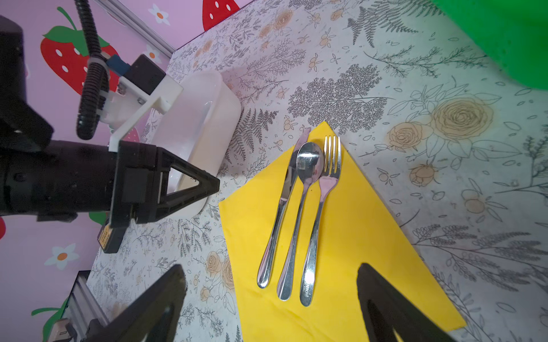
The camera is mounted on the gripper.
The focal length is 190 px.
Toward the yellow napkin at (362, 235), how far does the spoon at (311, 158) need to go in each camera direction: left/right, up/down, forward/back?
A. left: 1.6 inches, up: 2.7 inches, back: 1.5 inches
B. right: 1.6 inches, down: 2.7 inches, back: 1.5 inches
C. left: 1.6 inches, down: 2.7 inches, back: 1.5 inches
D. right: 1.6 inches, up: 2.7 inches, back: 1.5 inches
B. right: 1.6 inches, down: 2.7 inches, back: 1.5 inches

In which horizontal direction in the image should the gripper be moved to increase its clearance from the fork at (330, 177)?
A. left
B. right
A. left

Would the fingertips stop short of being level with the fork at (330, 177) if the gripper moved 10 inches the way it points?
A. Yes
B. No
B. No

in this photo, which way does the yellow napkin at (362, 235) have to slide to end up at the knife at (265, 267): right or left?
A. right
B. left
B. left

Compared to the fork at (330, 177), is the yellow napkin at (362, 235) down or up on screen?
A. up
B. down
B. down

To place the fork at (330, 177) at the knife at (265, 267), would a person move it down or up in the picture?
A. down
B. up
A. down

